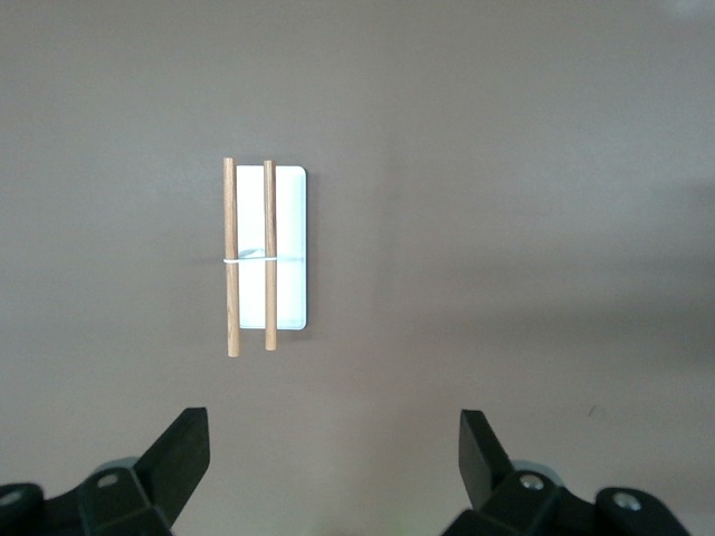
Guess how far point (24, 53) is from the lens. (in centimetres) Digits only.
61.6
Tell me how far into the scene point (333, 67) sits, measured from the camera. (in centimetres) Digits only.
61.1
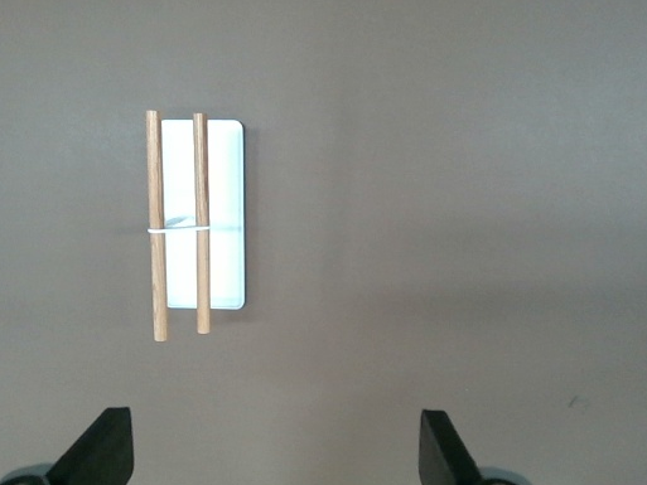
Guess how far point (579, 431) is from the lens. (in centimetres) Digits only.
67.2
Tell me how far into the scene point (382, 66) sits, measured from the camera. (in centimetres) Digits only.
60.5
